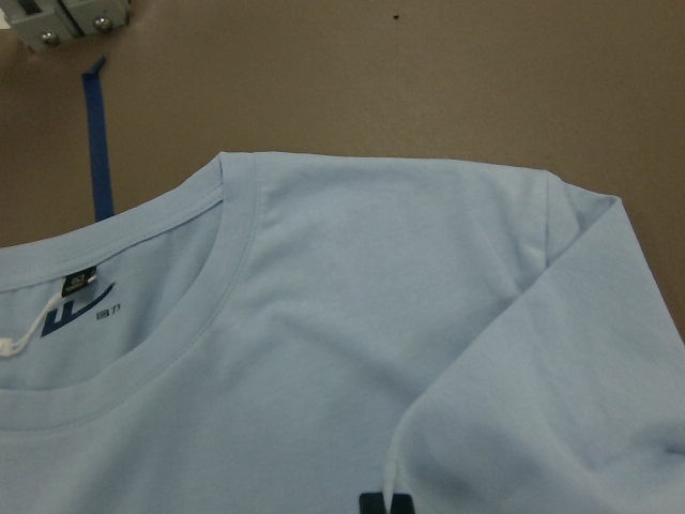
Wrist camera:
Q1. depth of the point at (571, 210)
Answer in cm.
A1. Approx. 23.8 cm.

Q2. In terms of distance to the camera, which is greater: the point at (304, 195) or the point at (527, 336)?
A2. The point at (304, 195).

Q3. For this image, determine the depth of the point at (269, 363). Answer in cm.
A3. Approx. 21.9 cm.

